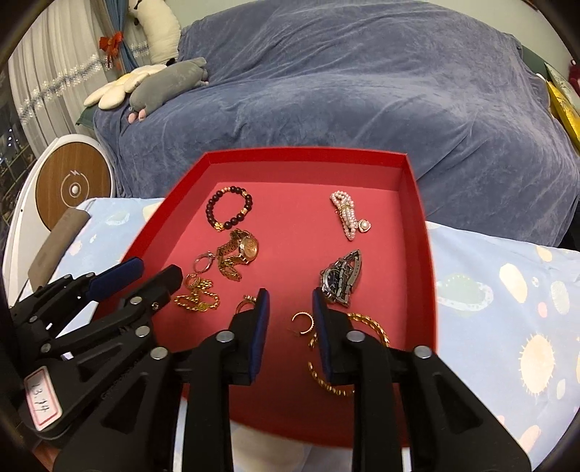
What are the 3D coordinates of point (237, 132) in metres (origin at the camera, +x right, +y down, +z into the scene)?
(-0.162, -0.315, 0.618)

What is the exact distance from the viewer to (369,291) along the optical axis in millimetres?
163

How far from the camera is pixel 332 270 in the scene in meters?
0.16

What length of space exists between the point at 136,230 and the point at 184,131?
0.56 m

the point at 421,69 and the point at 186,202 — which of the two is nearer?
the point at 186,202

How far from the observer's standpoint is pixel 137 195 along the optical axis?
0.92 meters

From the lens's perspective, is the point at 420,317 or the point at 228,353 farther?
the point at 420,317

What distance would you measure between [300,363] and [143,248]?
172 millimetres

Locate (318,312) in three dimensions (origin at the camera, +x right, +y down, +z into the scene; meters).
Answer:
(0.013, 0.036, 0.101)

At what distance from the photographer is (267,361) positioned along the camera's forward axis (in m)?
0.14

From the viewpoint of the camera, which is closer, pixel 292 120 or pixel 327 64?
pixel 292 120

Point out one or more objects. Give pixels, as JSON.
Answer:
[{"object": "handwritten label", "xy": [42, 398]}]

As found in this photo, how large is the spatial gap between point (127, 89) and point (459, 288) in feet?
4.37

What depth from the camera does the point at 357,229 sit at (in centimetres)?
20.3

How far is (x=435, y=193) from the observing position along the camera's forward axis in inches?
20.62

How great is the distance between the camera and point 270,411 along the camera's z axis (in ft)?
0.37

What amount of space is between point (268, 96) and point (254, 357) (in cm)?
68.1

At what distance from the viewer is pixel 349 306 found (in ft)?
0.50
